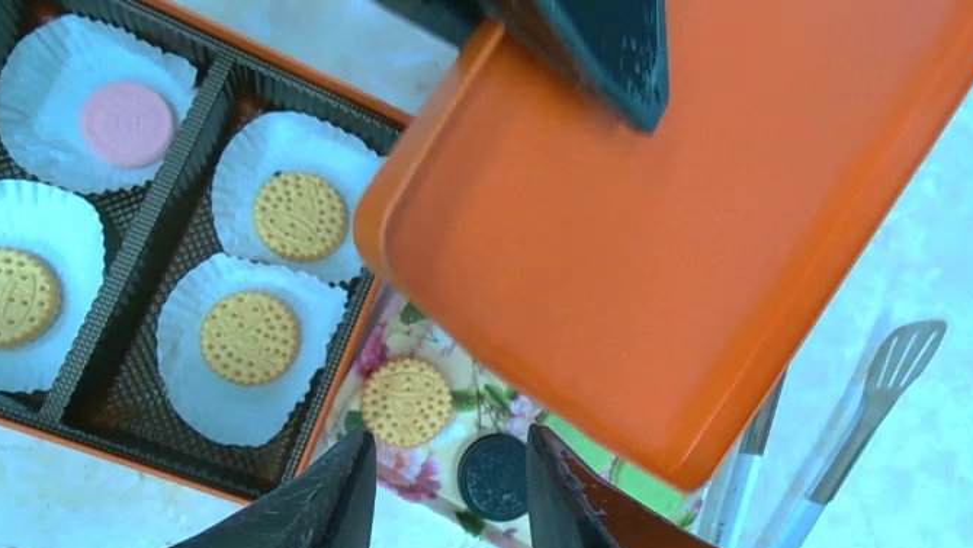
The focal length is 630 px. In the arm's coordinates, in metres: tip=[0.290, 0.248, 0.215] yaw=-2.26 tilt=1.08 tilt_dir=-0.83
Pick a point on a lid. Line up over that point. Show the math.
Lid: at (628, 260)
Where the gripper would land: (366, 459)
Offset right in the picture: about 0.058 m
Offset up in the picture: about 0.056 m
Picture right, in the arm's axes = (cos(yaw), sin(yaw)) = (cos(-2.26), sin(-2.26)) = (-0.636, -0.772)
Picture up, in the arm's axes = (-sin(yaw), cos(yaw)) = (0.772, -0.636)
Move = offset right * picture right + offset up * picture up = 0.058 * (-0.636, -0.772) + 0.056 * (0.772, -0.636) = (0.006, -0.080) m
Target = tip + move = (0.290, 0.248) + (0.006, -0.080) = (0.296, 0.168) m
Distance to move = sqrt(0.006^2 + (-0.080)^2) = 0.080 m
Lined up before the move (within 0.02 m)? 0.080 >= 0.02, so no
